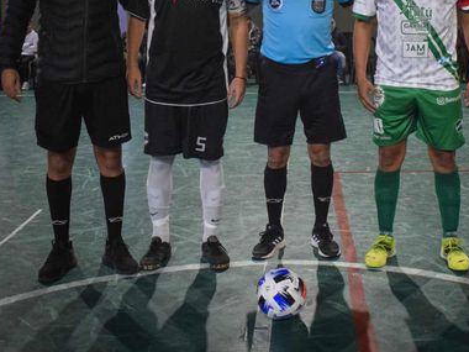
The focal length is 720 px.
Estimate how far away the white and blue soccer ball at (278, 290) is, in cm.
310.0
